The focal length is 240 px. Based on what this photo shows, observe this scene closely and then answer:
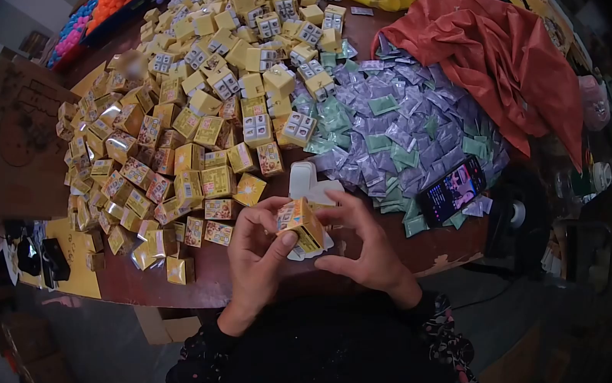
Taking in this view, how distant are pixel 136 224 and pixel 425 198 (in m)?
0.539

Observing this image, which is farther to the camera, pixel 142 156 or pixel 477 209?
pixel 477 209

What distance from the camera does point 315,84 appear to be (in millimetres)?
384

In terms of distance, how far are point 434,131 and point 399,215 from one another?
6.79 inches

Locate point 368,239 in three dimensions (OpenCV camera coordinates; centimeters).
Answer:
(7.8, 5.9, 28.2)

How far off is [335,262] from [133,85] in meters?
0.489

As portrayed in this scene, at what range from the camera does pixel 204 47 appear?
0.356 meters

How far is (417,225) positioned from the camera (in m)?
0.399

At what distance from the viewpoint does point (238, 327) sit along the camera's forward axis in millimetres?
265

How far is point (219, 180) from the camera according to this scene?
35.6 centimetres

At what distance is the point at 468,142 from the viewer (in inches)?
15.04

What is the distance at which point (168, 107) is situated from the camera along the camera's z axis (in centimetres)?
36.5

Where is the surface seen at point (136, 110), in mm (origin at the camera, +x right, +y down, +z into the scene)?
(-289, -146, 311)

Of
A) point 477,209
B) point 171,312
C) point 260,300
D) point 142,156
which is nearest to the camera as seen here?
point 260,300

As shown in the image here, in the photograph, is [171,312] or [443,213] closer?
[443,213]

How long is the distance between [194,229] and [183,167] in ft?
0.357

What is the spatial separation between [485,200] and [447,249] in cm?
13.9

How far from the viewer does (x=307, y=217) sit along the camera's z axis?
0.875ft

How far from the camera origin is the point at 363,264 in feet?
0.900

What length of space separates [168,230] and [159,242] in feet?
0.138

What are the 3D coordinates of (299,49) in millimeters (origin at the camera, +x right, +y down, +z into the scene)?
(-10, -277, 400)

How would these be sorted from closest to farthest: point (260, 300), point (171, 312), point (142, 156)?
1. point (260, 300)
2. point (142, 156)
3. point (171, 312)

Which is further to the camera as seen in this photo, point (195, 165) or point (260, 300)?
point (195, 165)
